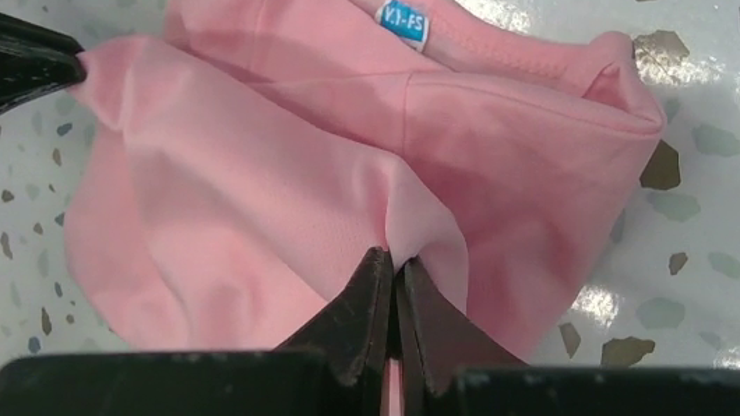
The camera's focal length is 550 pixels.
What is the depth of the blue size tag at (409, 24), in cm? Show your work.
Physical size ≈ 2.2 cm
Endpoints: (382, 6), (426, 36)
Size in pixels = √((426 − 382)² + (36 − 6)²) = 53 px
Distance = focal length × physical size ÷ size in pixels = 550 × 2.2 ÷ 53 = 22.8 cm
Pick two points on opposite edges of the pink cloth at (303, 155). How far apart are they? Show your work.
Physical size ≈ 22.3 cm
Endpoints: (82, 56), (582, 281)
Size in pixels = √((582 − 82)² + (281 − 56)²) = 548 px
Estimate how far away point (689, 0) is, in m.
0.178
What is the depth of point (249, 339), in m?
0.220
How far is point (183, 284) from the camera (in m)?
0.229
